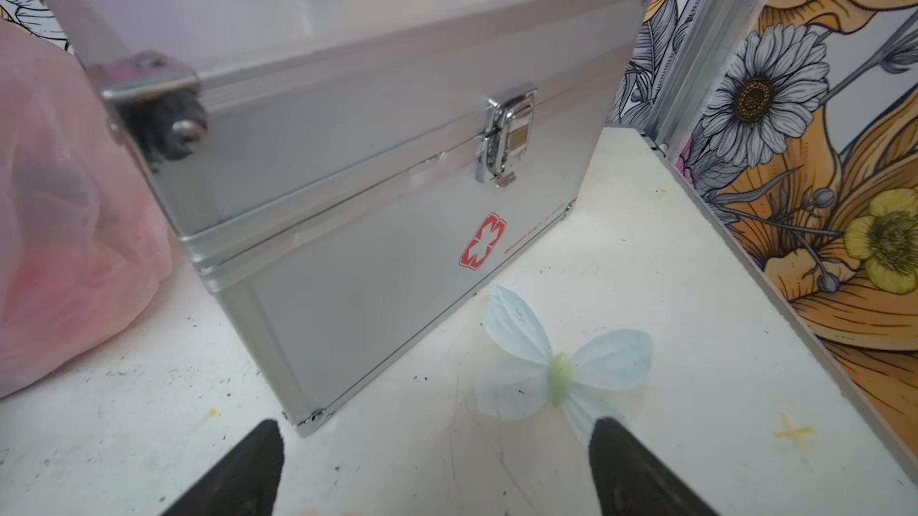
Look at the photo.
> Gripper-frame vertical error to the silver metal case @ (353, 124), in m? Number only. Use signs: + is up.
0.070
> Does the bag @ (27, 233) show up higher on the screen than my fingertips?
yes
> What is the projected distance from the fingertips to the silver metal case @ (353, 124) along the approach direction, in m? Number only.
0.041
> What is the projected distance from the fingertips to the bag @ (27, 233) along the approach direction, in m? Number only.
0.083
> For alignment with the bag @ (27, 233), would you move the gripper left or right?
left
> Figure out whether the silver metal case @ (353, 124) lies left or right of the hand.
left
